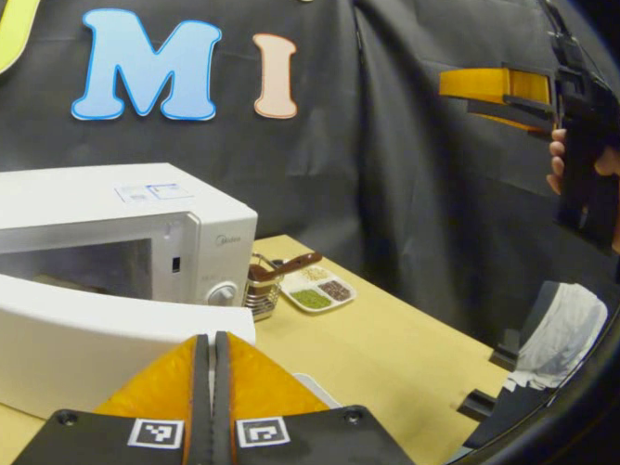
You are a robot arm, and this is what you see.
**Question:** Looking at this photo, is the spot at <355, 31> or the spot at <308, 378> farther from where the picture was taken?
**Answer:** The spot at <355, 31>.

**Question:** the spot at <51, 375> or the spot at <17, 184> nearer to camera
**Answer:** The spot at <51, 375>.

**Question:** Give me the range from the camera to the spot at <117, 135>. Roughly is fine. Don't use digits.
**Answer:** Fifty-one centimetres.

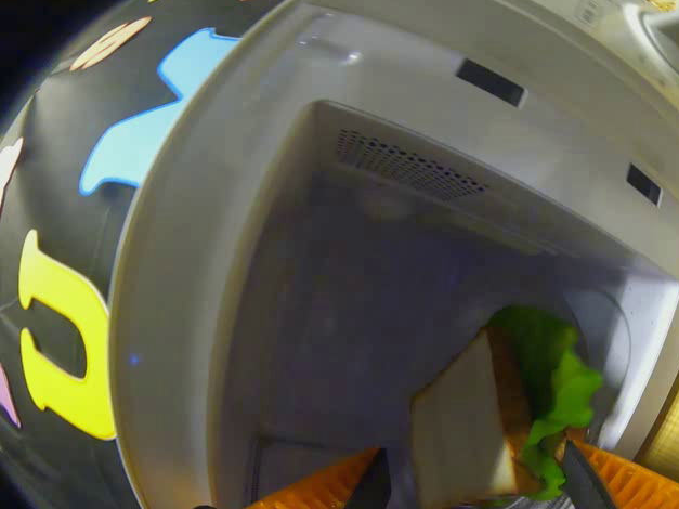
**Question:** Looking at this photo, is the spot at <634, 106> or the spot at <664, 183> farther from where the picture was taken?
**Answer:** The spot at <664, 183>.

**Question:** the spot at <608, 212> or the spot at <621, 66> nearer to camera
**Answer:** The spot at <621, 66>.

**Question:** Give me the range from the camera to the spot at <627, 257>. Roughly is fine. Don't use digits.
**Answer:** Eleven centimetres.

